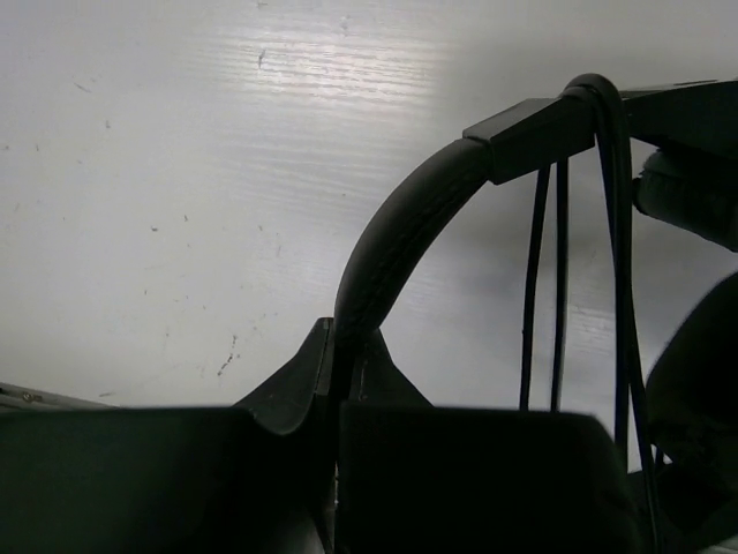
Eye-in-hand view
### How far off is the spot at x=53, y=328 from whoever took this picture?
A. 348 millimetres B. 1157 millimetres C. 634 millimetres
A

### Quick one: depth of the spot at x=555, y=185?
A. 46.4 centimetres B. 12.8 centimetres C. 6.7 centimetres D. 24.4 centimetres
D

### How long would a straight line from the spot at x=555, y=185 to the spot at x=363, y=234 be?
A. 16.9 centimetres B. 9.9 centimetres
A

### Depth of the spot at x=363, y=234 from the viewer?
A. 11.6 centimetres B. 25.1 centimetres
A

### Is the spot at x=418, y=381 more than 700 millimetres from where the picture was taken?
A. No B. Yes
A

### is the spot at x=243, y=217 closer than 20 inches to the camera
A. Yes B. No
A

